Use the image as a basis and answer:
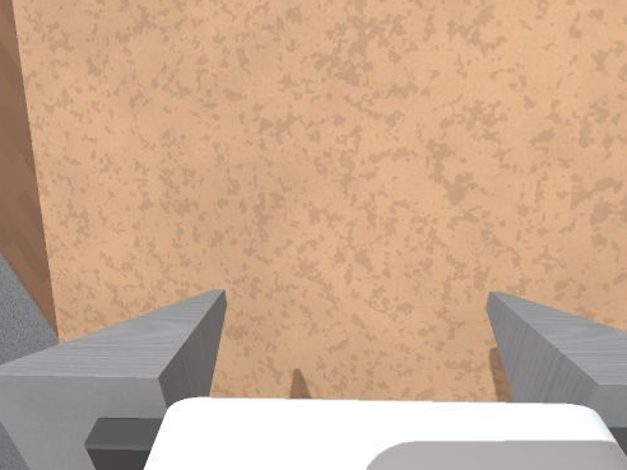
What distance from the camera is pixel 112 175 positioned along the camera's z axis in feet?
0.533

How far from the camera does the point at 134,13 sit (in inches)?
5.72

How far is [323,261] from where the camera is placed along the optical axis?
0.488 ft

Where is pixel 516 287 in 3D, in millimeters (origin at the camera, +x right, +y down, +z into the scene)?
(66, 17, 134)

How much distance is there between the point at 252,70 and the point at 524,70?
8.4 cm

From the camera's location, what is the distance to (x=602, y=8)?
0.112 m

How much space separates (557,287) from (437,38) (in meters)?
0.085

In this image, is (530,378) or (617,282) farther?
(617,282)

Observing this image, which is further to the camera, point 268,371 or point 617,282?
point 268,371

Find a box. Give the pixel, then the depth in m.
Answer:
(337, 175), 0.140 m

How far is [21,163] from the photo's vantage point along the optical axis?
20.6 cm

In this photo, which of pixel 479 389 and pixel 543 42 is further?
pixel 479 389

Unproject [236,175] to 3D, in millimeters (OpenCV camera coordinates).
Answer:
(-28, -22, 150)

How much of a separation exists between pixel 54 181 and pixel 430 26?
0.154 m

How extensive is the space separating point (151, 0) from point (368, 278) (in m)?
0.122

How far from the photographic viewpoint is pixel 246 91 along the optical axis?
0.465ft

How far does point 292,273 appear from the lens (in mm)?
153

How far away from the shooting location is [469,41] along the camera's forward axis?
0.400 ft
